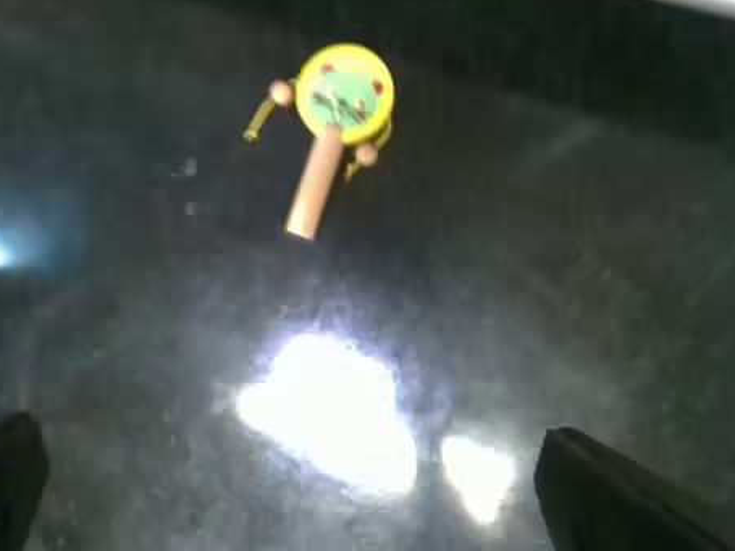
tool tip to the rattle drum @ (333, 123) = 189 millimeters.
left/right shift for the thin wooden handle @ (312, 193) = 4 millimeters right.
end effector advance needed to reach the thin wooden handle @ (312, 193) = 176 millimeters.
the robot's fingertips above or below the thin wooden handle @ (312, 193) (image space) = Below.
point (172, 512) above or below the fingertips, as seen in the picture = Below.
